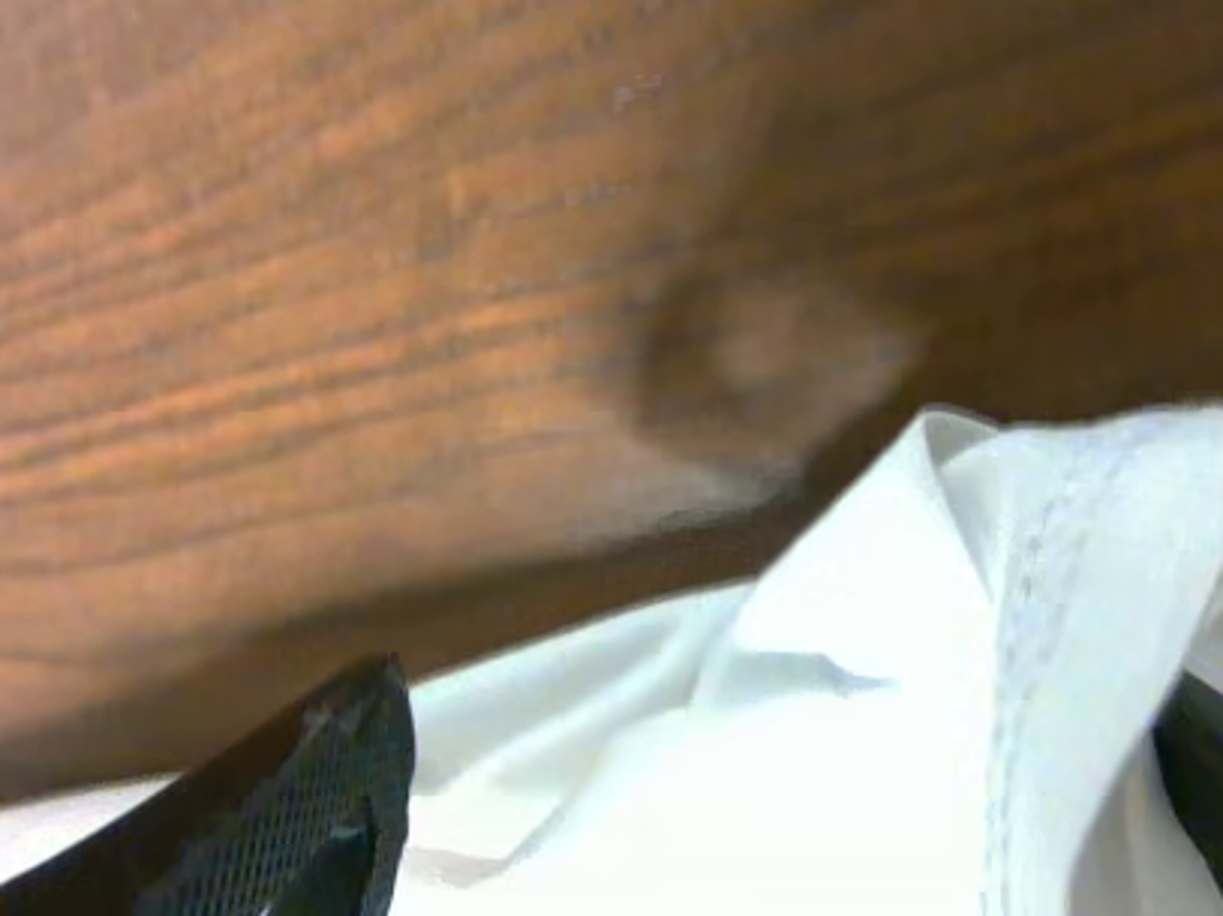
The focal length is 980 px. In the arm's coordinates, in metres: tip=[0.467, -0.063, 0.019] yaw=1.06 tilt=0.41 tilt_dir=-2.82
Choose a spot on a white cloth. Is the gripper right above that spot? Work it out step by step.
White cloth: at (833, 737)
Going straight down, the gripper lands at: (808, 632)
Gap right in the image ≈ 0.003 m
Gap up in the image ≈ -0.014 m
Image right, in the arm's axes = (cos(yaw), sin(yaw)) = (cos(1.06), sin(1.06)) = (0.489, 0.872)
Image up, in the arm's axes = (-sin(yaw), cos(yaw)) = (-0.872, 0.489)
Move = gap right × image right + gap up × image up = 0.003 × (0.489, 0.872) + (-0.014) × (-0.872, 0.489) = (0.014, -0.004) m
Target = tip + move = (0.467, -0.063) + (0.014, -0.004) = (0.481, -0.067) m
Length of the move = √(0.014² + (-0.004)²) = 0.015 m
Lined up (within 0.02 m)? 0.015 < 0.02, so yes
